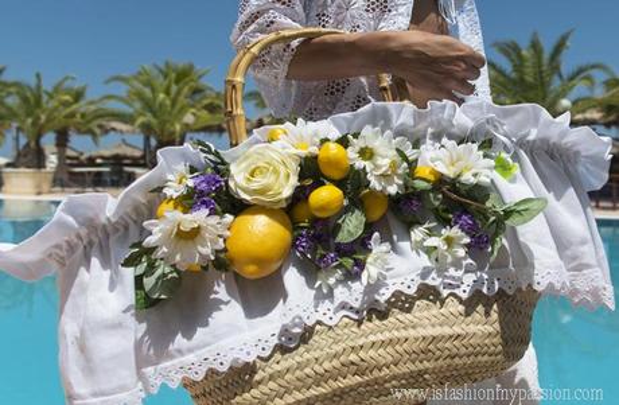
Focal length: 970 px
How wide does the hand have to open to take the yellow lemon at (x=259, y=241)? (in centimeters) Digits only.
7.1
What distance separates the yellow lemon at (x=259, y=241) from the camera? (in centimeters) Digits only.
93.0
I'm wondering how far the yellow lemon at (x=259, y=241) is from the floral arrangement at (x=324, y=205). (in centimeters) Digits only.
7.7
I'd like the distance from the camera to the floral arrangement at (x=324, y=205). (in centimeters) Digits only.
95.5
